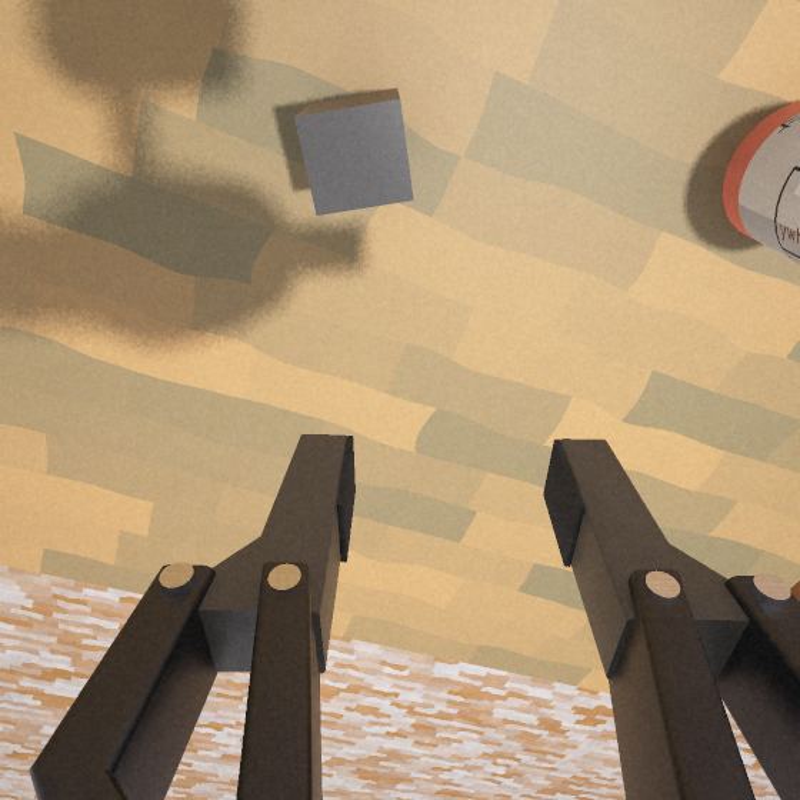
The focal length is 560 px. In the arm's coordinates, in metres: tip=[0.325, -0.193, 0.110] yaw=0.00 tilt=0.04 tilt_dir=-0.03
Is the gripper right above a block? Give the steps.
Block: at (355, 152)
Spot straight below the gripper: (411, 215)
Error right in the image ~ -0.025 m
Error up in the image ~ 0.038 m
Image right, in the arm's axes = (cos(yaw), sin(yaw)) = (cos(0.00), sin(0.00)) = (1.000, 0.000)
Image up, in the arm's axes = (-sin(yaw), cos(yaw)) = (0.000, 1.000)
Move = error right * image right + error up * image up = -0.025 * (1.000, 0.000) + 0.038 * (0.000, 1.000) = (-0.025, 0.038) m
Goal = tip + move = (0.325, -0.193) + (-0.025, 0.038) = (0.300, -0.155) m
Length of the move = sqrt((-0.025)**2 + 0.038**2) = 0.045 m
Lined up (within 0.02 m)? 0.045 >= 0.02, so no
